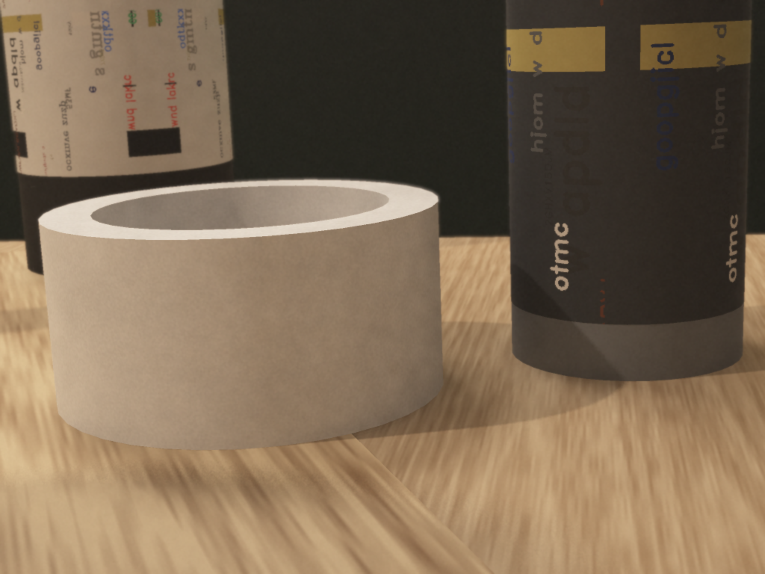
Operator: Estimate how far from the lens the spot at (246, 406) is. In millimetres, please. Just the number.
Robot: 269
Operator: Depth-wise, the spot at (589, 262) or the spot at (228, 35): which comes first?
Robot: spot at (589, 262)
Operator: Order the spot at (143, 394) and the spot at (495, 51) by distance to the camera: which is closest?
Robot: spot at (143, 394)
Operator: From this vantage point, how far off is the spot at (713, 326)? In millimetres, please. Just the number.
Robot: 314
